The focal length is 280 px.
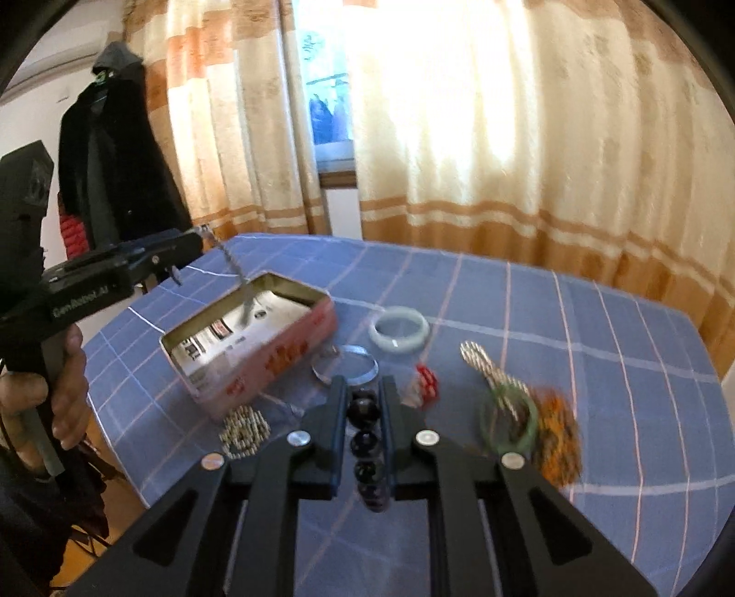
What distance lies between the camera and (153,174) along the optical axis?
31.33 inches

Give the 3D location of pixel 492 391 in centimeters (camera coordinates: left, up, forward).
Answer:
(-13.3, -7.7, 24.8)

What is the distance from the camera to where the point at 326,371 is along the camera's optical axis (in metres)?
0.300

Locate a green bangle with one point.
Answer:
[510,420]

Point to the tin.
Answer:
[257,349]

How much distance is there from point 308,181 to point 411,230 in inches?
16.10

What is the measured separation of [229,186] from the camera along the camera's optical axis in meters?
0.987

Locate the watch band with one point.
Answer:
(234, 271)

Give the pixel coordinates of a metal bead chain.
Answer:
[244,432]

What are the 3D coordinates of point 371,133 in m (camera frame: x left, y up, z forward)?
(-0.038, 0.523, 0.697)

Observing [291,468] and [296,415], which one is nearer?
[291,468]

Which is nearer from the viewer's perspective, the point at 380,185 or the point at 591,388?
the point at 591,388

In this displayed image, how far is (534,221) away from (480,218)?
16.5cm

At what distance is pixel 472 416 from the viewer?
23.2 cm

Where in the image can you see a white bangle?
[398,329]

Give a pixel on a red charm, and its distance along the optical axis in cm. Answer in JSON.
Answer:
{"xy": [425, 379], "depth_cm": 26.3}

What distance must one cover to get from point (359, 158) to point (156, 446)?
32.59 inches

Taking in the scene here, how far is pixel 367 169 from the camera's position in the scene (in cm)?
76.2

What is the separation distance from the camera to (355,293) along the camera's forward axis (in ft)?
1.366

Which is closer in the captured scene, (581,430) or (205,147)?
(581,430)

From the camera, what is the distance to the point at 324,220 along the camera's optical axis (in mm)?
1009

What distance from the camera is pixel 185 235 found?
0.501 ft

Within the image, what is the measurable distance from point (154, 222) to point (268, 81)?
694 millimetres
